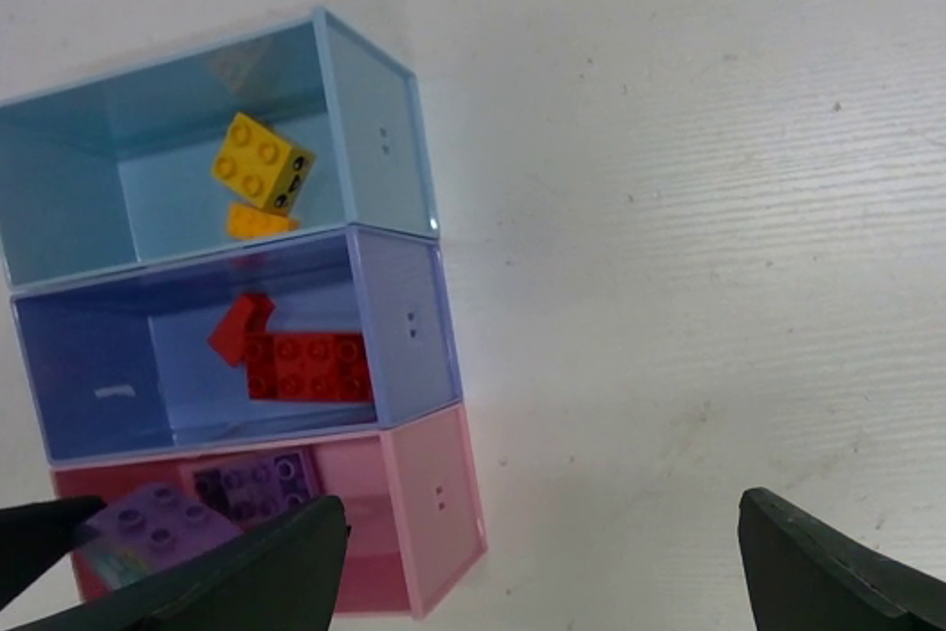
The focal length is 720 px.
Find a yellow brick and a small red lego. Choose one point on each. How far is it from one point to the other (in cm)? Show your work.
Yellow brick: pixel (260, 164), depth ≈ 31.1 cm
Small red lego: pixel (247, 318), depth ≈ 32.8 cm
Difference across the image ≈ 6.6 cm
Depth difference = 32.8 - 31.1 = 1.7 cm
Total distance = √(difference across the image² + depth difference²) = √(6.6² + 1.7²) = 6.8 cm
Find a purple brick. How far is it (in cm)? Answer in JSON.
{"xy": [155, 527], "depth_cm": 27.6}
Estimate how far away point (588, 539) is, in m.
0.327
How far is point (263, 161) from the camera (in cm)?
30.7
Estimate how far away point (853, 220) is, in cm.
28.0
